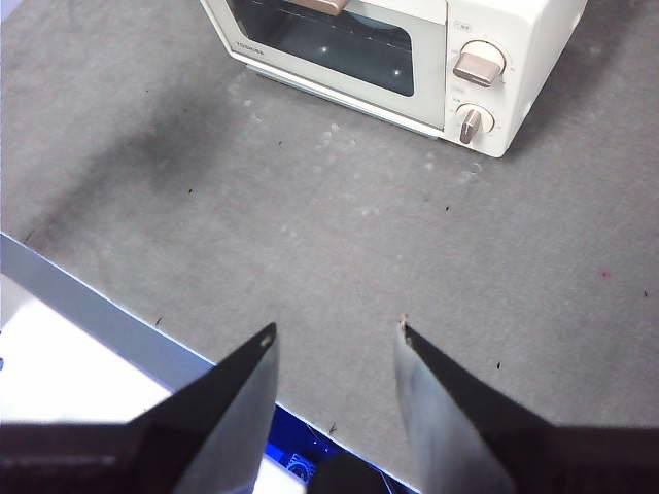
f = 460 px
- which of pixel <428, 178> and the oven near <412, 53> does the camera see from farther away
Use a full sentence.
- Ranking pixel <428, 178> and the oven near <412, 53> by depth, the farther comes out as pixel <428, 178>.
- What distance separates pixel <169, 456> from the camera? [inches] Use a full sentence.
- Pixel <169, 456> sits 2.4in from the camera.
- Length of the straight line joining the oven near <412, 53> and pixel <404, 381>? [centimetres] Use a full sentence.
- From the oven near <412, 53> to pixel <404, 381> it is 36.2cm.
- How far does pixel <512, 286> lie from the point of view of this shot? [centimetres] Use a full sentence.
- Pixel <512, 286> is at a depth of 44.6cm.
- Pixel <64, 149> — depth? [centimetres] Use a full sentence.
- From where the picture was taken, pixel <64, 149> is about 61.3cm away.
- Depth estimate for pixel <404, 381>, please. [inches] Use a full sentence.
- The depth of pixel <404, 381> is 4.5in.
